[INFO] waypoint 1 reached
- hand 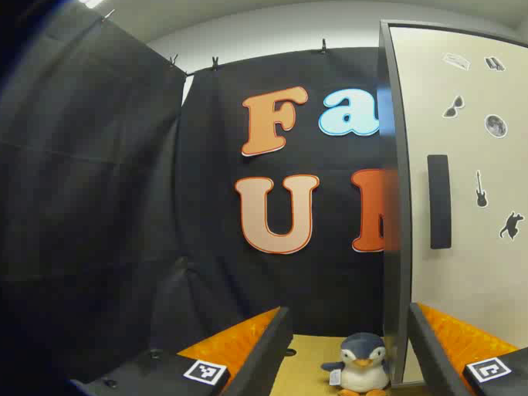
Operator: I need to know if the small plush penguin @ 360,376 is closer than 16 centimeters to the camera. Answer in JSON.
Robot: {"estimate": false}
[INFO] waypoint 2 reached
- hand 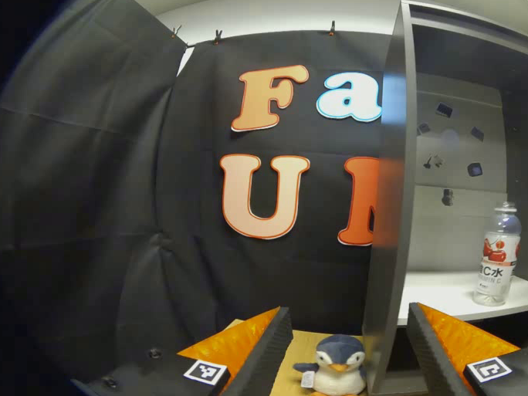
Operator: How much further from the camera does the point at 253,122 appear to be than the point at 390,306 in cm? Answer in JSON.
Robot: {"estimate_cm": 60.3}
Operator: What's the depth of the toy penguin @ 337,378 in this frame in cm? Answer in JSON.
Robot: {"estimate_cm": 37.8}
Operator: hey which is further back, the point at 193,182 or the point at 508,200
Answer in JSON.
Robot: {"estimate": "point at 193,182"}
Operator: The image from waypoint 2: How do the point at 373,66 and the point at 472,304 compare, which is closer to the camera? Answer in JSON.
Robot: {"estimate": "point at 472,304"}
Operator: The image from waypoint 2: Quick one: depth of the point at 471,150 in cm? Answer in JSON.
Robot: {"estimate_cm": 48.6}
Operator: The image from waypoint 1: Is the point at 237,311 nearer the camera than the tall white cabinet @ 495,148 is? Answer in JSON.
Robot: {"estimate": false}
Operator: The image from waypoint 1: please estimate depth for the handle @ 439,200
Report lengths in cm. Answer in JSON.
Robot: {"estimate_cm": 27.0}
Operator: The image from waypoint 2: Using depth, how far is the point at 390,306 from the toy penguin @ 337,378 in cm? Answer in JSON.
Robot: {"estimate_cm": 28.4}
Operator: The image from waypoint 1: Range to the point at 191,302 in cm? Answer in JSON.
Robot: {"estimate_cm": 90.9}
